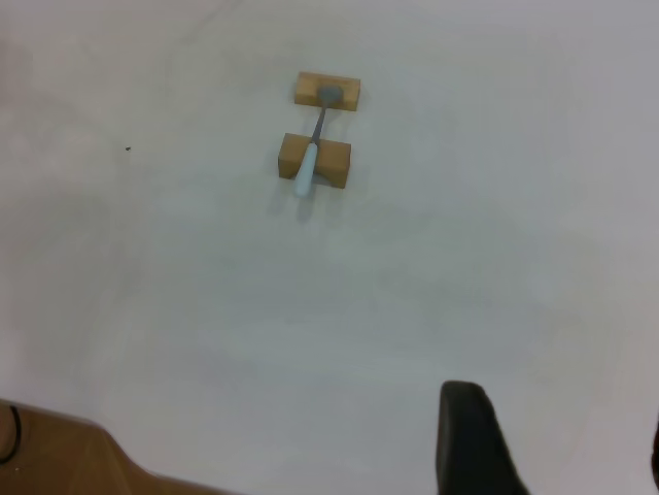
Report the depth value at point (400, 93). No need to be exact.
618 millimetres
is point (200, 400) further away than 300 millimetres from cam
yes
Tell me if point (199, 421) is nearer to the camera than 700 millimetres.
yes
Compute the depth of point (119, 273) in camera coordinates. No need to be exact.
512 millimetres
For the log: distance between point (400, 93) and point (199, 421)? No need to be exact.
362 millimetres
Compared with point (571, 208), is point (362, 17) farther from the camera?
yes
